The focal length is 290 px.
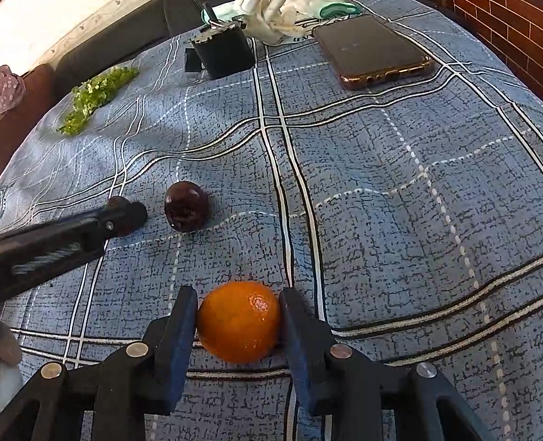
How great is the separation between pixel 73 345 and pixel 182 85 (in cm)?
28.4

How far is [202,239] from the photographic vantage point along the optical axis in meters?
0.17

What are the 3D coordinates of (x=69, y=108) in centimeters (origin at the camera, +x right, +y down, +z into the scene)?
(-43.0, -24.8, 48.7)

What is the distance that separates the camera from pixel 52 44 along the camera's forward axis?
120.6 cm

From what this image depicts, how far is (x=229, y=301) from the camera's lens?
10.6cm

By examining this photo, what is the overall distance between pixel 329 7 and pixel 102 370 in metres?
0.41

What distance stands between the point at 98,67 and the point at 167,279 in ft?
5.27

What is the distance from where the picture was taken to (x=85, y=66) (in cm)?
119.8

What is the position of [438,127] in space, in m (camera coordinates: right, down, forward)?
(0.102, -0.054, 0.148)

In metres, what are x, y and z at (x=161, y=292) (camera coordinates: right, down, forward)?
(-0.061, 0.041, 0.152)

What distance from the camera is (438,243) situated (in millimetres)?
115

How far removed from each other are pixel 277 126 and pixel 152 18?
1.40 meters

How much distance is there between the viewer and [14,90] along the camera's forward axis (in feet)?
3.06

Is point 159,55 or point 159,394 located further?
point 159,55

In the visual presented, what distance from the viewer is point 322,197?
0.499ft

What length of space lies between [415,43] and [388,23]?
7.0 centimetres

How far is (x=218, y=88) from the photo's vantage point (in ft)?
0.81

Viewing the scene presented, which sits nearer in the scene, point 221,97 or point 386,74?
point 386,74

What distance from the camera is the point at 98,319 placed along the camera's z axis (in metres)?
0.15

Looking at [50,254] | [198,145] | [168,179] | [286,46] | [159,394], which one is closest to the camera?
[159,394]

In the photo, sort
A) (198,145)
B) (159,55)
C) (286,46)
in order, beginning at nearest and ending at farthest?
(198,145), (286,46), (159,55)

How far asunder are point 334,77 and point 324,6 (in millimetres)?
176

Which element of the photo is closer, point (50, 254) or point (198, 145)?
point (50, 254)
